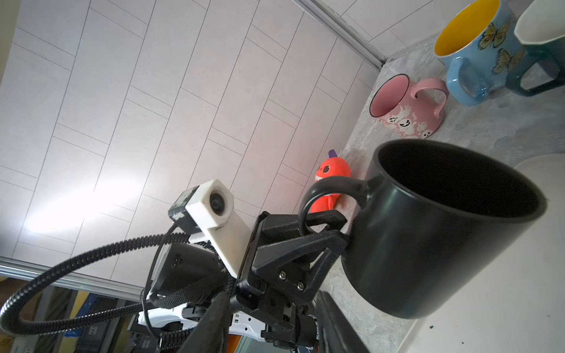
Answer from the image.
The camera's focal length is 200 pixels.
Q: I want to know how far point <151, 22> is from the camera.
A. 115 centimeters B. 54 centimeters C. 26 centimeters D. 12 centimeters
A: B
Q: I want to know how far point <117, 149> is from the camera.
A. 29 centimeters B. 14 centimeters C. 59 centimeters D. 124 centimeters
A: C
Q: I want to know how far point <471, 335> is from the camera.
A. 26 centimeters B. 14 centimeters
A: A
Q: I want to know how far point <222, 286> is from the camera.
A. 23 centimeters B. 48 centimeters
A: A
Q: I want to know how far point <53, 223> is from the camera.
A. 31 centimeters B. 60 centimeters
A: B
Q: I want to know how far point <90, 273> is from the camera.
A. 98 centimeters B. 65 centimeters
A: B
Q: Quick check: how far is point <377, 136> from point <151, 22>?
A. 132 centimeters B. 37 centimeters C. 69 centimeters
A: C
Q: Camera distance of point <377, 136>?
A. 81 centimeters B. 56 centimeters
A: B
